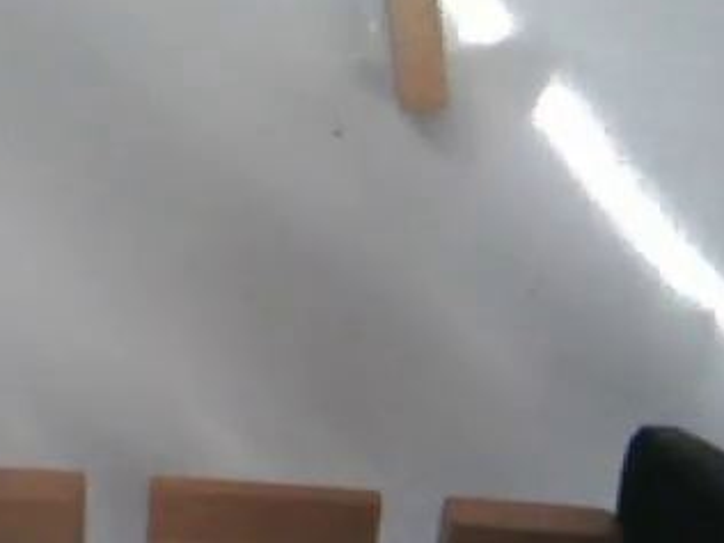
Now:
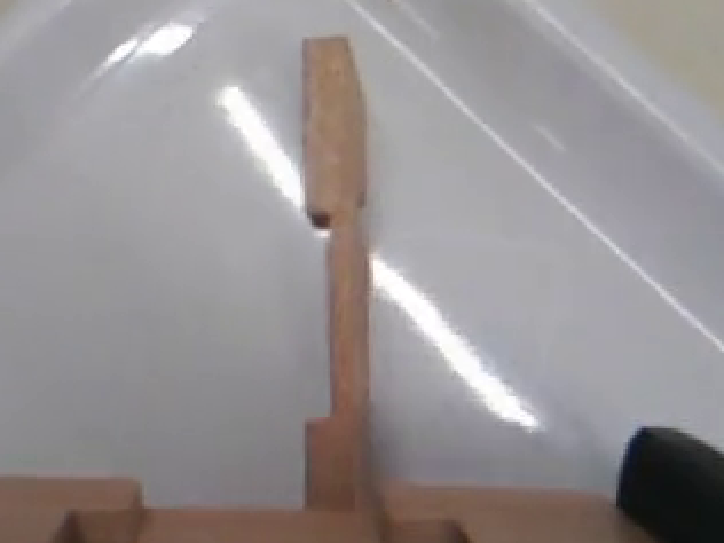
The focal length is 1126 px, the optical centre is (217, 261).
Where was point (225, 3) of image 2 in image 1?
out of view
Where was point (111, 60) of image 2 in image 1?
out of view
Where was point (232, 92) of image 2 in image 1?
out of view
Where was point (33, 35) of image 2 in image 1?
out of view
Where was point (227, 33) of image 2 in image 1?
out of view
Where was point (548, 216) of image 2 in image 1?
out of view
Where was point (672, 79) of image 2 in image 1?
out of view
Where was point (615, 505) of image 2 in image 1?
on the gripper
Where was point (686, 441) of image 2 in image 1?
on the gripper
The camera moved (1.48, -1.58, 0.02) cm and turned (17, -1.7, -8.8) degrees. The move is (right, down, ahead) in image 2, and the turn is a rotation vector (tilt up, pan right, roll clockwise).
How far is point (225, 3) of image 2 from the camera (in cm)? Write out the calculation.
In image 1: out of view, so can't triangulate
Depth ≈ 18.1 cm
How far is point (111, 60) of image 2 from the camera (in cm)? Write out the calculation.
In image 1: out of view, so can't triangulate
Depth ≈ 18.1 cm
